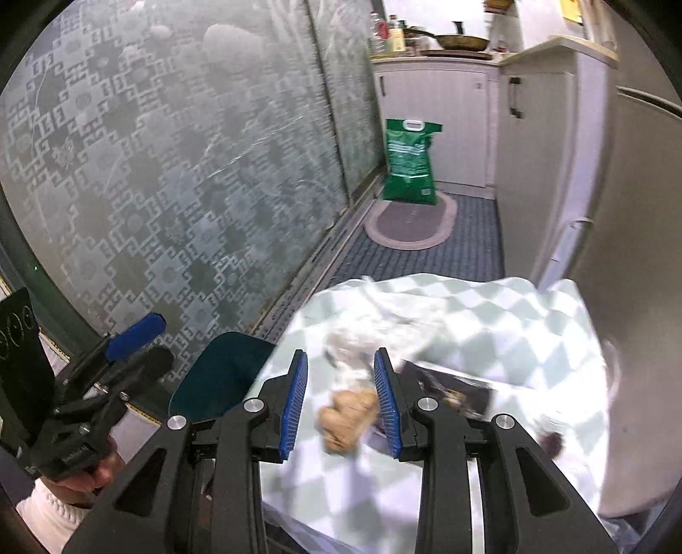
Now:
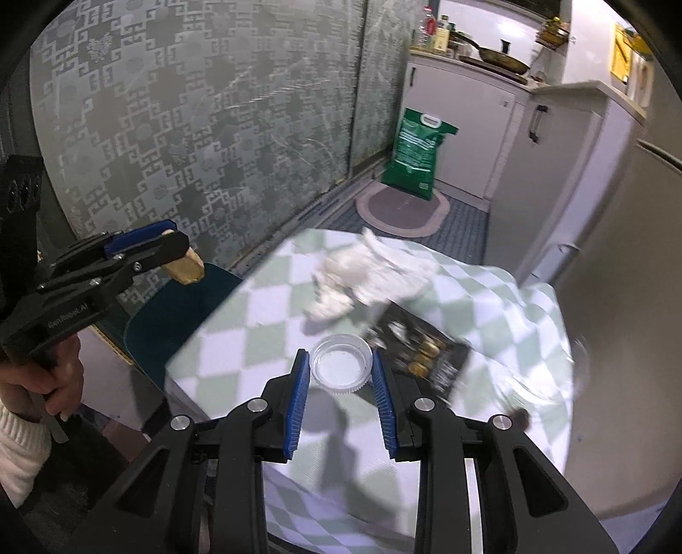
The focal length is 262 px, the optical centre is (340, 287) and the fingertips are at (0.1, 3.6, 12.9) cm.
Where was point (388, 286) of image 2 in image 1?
[401, 342]
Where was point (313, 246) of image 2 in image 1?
[322, 313]
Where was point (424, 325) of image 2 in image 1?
[443, 378]
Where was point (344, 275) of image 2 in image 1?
[354, 348]
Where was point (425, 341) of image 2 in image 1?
[445, 397]
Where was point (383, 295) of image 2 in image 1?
[397, 354]
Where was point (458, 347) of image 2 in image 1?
[480, 393]
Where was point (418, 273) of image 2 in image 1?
[428, 319]
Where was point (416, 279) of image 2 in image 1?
[428, 325]
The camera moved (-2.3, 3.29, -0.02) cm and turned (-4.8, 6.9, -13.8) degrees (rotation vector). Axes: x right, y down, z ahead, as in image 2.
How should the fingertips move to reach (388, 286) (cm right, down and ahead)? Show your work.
Match in image 1: (401, 342)
Lens distortion: small
With the camera's turn undone = (401, 342) rotated by (4.8, -6.9, 13.8) degrees = (356, 328)
Shift in y = 328 - 286 = 42 px
Pixels from centre = 328 - 287 = 41 px
Depth = (focal length · move down - pixels from centre · move ahead) / shift = (262 · 3.29 - 41 · (-0.02)) / 42 = (861.98 - (-0.82)) / 42 = 862.8 / 42 = 20.5 cm
Right of the camera = (x - centre x) · depth / focal length = (388 - 340) · 20.5 / 262 = 3.8 cm
Down from the camera = (y - centre y) · depth / focal length = (286 - 287) · 20.5 / 262 = -0.1 cm
From the fingertips = (right, down, depth) - fingertips = (3.8, -0.1, 20.5) - (0.1, 3.6, 12.9) = (3.7, -3.7, 7.6) cm
Would closing now pinch that exact spot? no
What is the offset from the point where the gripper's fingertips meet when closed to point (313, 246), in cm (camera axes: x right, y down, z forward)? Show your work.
Match in image 1: (322, 313)
Lens distortion: small
With the camera's turn undone = (322, 313) rotated by (4.8, -6.9, 13.8) degrees = (287, 282)
Shift in y = 282 - 246 = 36 px
Pixels from centre = 282 - 287 = -5 px
Depth = (focal length · move down - pixels from centre · move ahead) / shift = (262 · 3.29 - (-5) · (-0.02)) / 36 = (861.98 - 0.1) / 36 = 861.88 / 36 = 23.9 cm
Right of the camera = (x - centre x) · depth / focal length = (313 - 340) · 23.9 / 262 = -2.5 cm
Down from the camera = (y - centre y) · depth / focal length = (246 - 287) · 23.9 / 262 = -3.7 cm
From the fingertips = (right, down, depth) - fingertips = (-2.5, -3.7, 23.9) - (0.1, 3.6, 12.9) = (-2.6, -7.3, 11.0) cm
Would closing now pinch that exact spot? no
